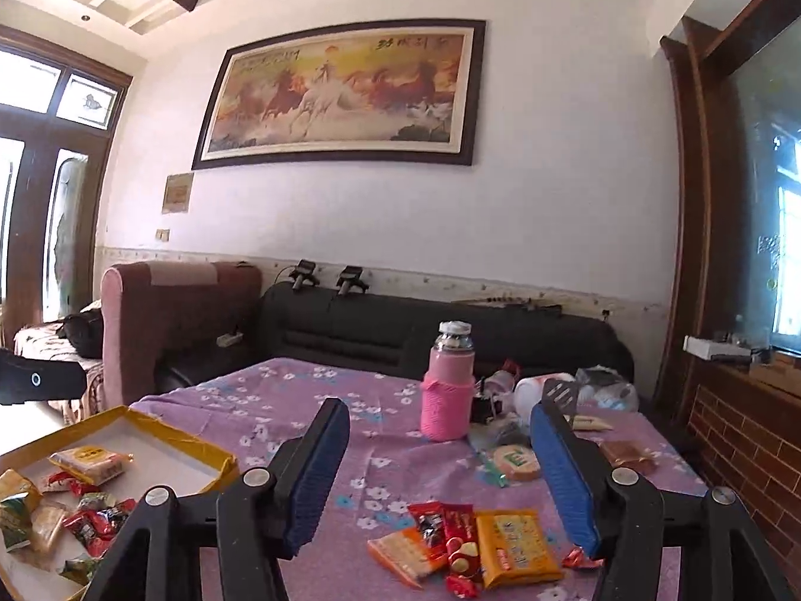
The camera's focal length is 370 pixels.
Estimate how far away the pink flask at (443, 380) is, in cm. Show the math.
Actual size ≈ 8.1 cm
Edges: (423, 380), (475, 381)
Size in pixels = √((475 - 423)² + (381 - 380)²) = 52 px
Depth = focal length × actual size / size in pixels = 370 × 8.1 / 52 = 57.6 cm
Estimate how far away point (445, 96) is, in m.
1.78
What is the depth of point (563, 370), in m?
1.53
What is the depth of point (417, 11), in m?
1.75
